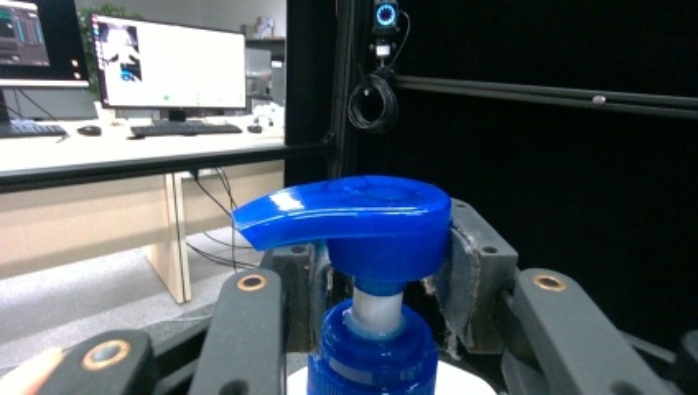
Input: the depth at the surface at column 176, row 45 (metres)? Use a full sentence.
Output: The z-distance from the camera to the surface at column 176, row 45 is 1.564 m.
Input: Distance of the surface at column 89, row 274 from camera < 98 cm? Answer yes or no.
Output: no
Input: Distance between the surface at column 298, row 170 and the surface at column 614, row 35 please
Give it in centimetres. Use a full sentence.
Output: As the crow flies, the surface at column 298, row 170 to the surface at column 614, row 35 is 95.3 cm.
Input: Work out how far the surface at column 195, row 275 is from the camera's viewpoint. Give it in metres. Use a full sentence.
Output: Seen from the camera, the surface at column 195, row 275 lies at a depth of 1.817 m.
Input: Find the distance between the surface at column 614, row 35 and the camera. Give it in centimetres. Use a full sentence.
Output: The distance between the lens and the surface at column 614, row 35 is 73.0 cm.
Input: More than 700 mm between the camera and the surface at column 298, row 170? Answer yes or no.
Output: yes
